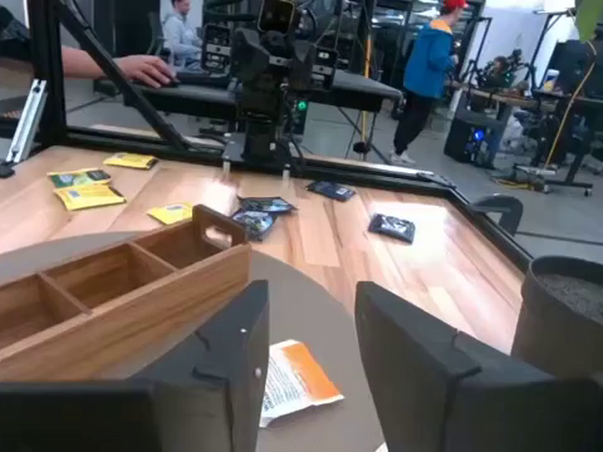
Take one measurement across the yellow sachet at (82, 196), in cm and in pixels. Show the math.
Real size ~ 6.9 cm
Endpoints: (62, 200), (116, 192)
Size in the image = sqrt((116 - 62)**2 + (200 - 192)**2) = 55 px
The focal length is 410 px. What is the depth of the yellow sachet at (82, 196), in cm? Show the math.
Depth = focal length * real size / size in the image = 410 * 6.9 / 55 = 51.4 cm
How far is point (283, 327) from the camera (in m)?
0.356
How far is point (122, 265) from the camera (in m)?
0.354
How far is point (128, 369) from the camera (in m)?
0.289
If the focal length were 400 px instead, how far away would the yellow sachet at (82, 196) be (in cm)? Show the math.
Depth = focal length * real size / size in the image = 400 * 6.9 / 55 = 50.2 cm
